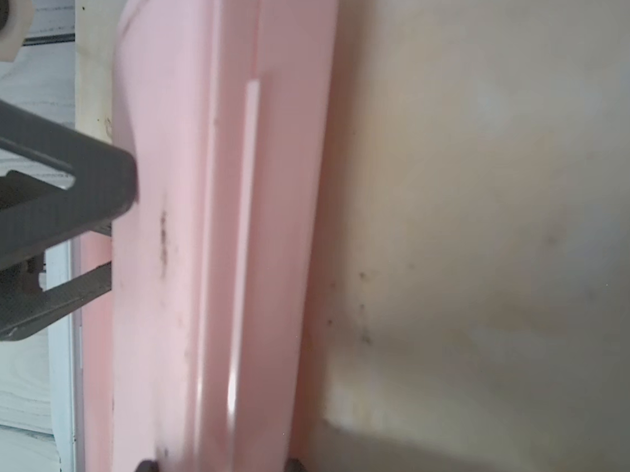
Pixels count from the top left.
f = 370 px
(1) I need to know: is the point at (192, 4) over 10 centimetres from the camera? Write 1 for yes and 0 for no.
Solution: 0
(2) Let me check the distance from the point at (229, 308) to the point at (323, 333). (Unit: centimeters) Roughly is fine.
Solution: 3
(3) Can you tell how far the point at (453, 288) is from the camera? (Unit: centimeters) Roughly is fine.
Solution: 7
(4) distance from camera to the point at (407, 410)? (Unit: centimeters) Roughly is fine.
Solution: 8
